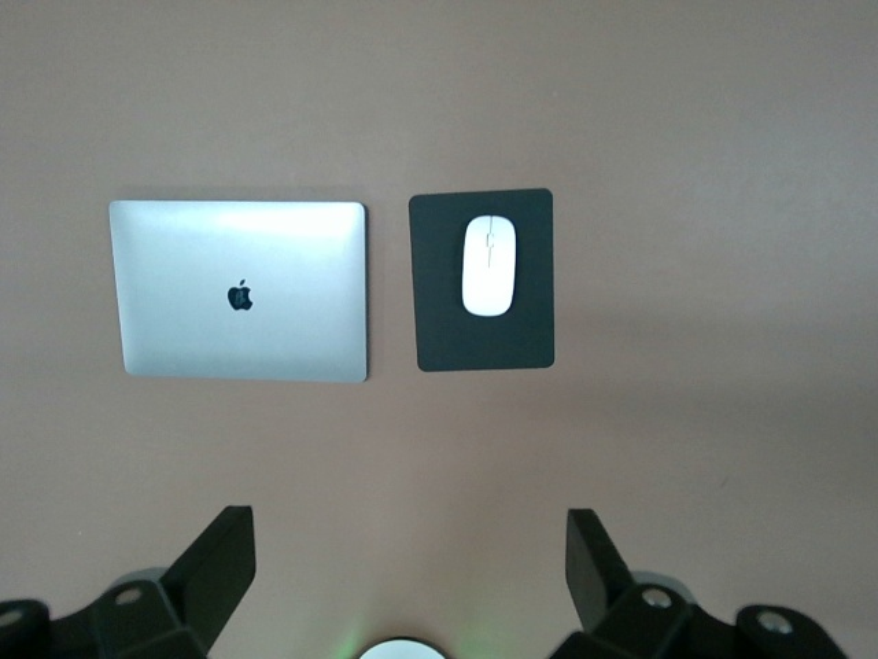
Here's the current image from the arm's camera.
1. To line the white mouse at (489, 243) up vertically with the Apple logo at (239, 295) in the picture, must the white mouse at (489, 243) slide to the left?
yes
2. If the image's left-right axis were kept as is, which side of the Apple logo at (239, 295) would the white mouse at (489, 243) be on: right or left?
right
